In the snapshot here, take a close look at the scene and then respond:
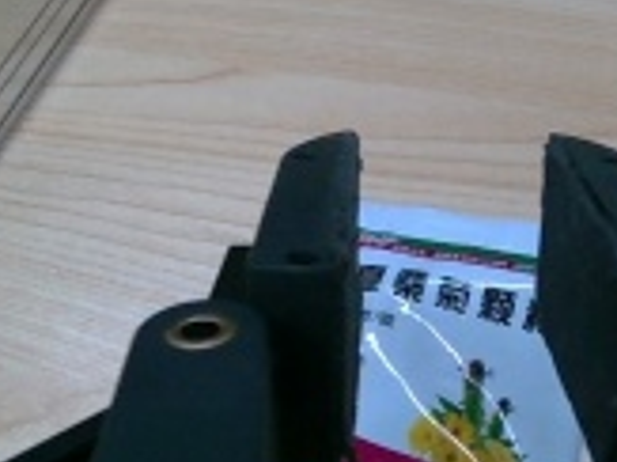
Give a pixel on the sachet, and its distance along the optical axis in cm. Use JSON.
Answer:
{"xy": [444, 407], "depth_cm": 15.5}

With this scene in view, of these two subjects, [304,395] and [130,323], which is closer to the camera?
[304,395]

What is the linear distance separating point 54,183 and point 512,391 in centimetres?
12.3

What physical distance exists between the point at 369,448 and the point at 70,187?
104mm

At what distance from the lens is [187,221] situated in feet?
0.655

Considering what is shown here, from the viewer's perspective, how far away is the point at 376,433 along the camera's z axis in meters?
0.154

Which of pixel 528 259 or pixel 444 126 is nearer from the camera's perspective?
pixel 528 259

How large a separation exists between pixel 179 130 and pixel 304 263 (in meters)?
0.146

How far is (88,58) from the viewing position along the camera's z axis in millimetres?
239

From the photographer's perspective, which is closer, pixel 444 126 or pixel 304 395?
pixel 304 395

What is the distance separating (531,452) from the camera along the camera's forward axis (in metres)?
0.150

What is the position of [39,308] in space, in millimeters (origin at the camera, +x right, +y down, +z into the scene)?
(-59, 17, 190)

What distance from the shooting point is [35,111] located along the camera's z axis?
0.228 metres

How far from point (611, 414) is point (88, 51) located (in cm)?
19.9

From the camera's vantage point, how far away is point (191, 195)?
204 mm

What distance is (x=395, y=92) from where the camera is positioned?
0.217 meters

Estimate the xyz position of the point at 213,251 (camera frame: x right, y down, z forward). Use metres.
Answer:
(-0.021, 0.005, 0.194)

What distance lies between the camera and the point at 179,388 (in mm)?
66
